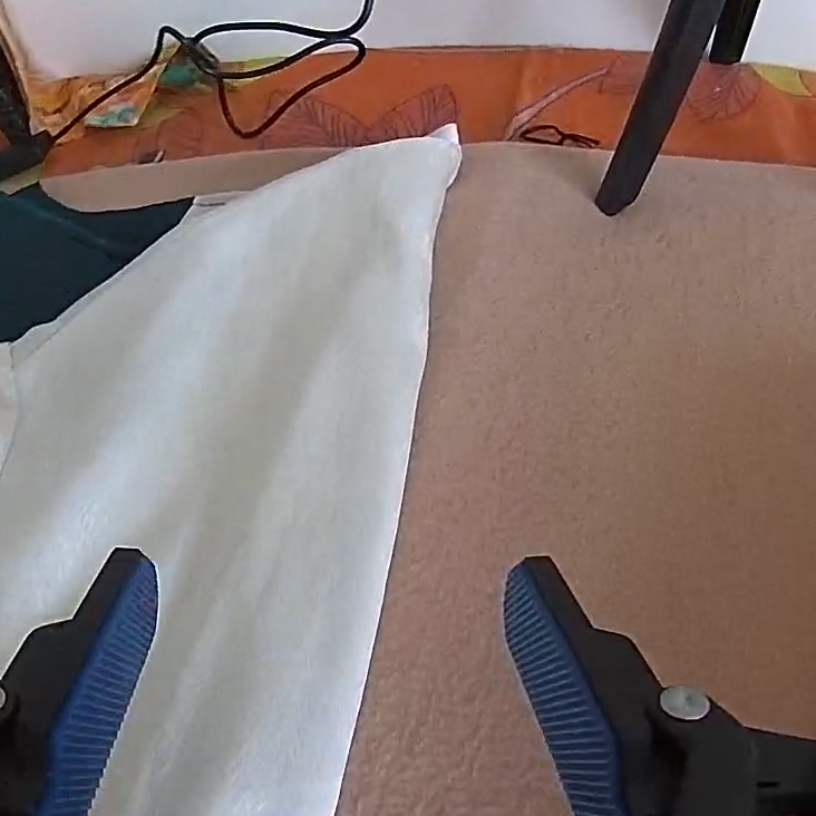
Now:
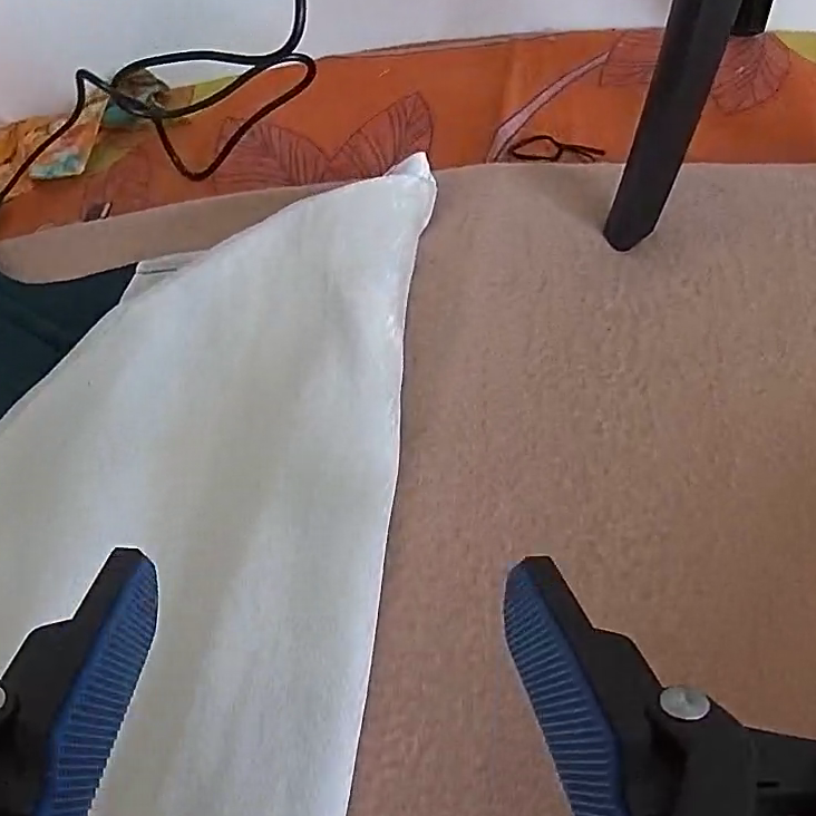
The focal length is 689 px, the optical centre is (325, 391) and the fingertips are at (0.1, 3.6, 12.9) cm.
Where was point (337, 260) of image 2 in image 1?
[385, 195]
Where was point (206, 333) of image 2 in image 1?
[262, 251]
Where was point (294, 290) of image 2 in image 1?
[348, 213]
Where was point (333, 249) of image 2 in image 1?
[382, 183]
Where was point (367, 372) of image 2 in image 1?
[405, 277]
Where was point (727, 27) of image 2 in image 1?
[704, 48]
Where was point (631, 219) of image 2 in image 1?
[618, 190]
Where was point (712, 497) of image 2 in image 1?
[678, 393]
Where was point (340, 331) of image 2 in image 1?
[386, 243]
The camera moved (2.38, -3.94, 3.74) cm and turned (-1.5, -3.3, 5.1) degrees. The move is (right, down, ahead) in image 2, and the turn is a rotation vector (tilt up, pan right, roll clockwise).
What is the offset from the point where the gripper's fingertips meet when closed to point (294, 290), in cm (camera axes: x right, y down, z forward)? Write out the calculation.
In image 1: (348, 213)
Lens distortion: small
Corrected for the turn = (348, 213) rotated by (1.5, 3.3, -5.1) degrees = (371, 190)
Shift in y = 190 − 290 = -100 px
Pixels from centre = 190 − 391 = -201 px
Depth = (focal length × move down − pixels from centre × move ahead) ÷ shift = (689 × (-3.94) − (-201) × 3.74) ÷ (-100) = (-2714.66 − (-751.74)) ÷ (-100) = -1962.92 ÷ (-100) = 19.6 cm
Right of the camera = (x − centre x) × depth ÷ focal length = (294 − 325) × 19.6 ÷ 689 = -0.9 cm
Down from the camera = (y − centre y) × depth ÷ focal length = (290 − 391) × 19.6 ÷ 689 = -2.9 cm
From the fingertips = (right, down, depth) − fingertips = (-0.9, -2.9, 19.6) − (0.1, 3.6, 12.9) = (-1.0, -6.5, 6.7) cm
If I closed now, would that point be between the fingertips? no
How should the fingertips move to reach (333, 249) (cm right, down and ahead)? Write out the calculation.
In image 1: (382, 183)
Lens distortion: too large to triangulate
Estimated depth ≈ 19.2 cm
Right of the camera = (x − centre x) × depth ÷ focal length = (333 − 325) × 19.2 ÷ 689 = 0.2 cm
Down from the camera = (y − centre y) × depth ÷ focal length = (249 − 391) × 19.2 ÷ 689 = -4.0 cm
From the fingertips = (right, down, depth) − fingertips = (0.2, -4.0, 19.2) − (0.1, 3.6, 12.9) = (0.1, -7.6, 6.3) cm
If I closed now, would that point be between the fingertips? no
